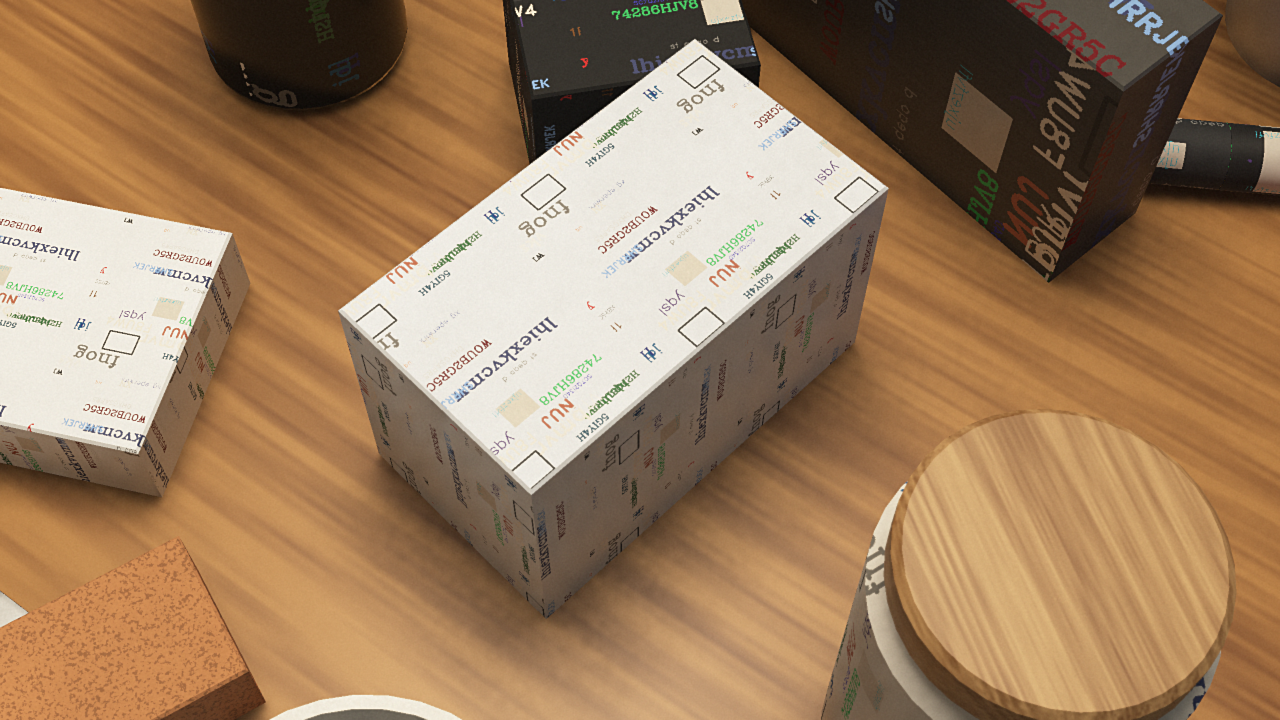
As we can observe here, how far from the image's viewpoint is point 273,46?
0.514m

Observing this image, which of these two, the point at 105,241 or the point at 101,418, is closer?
the point at 101,418

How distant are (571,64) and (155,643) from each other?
0.194 meters

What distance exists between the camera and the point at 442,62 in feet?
1.826

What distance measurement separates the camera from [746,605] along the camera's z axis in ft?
1.508

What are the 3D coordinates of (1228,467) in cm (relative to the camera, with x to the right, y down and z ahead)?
(16.9, 3.1, 48.1)

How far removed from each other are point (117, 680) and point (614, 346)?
151 mm

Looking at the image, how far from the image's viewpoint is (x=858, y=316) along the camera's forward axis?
1.598 feet

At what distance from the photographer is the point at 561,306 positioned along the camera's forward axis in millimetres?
415

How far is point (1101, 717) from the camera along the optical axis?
31.7cm

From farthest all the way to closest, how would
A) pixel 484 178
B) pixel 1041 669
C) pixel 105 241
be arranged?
pixel 484 178
pixel 105 241
pixel 1041 669

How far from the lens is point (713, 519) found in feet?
1.550

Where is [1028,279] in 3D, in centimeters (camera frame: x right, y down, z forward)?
(11.9, -2.5, 51.4)

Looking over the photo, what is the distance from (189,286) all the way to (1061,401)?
0.835ft

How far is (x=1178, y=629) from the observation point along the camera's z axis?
32.5cm

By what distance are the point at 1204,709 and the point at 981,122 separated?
0.176m

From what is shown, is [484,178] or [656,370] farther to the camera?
[484,178]

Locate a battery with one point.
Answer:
[1221, 157]
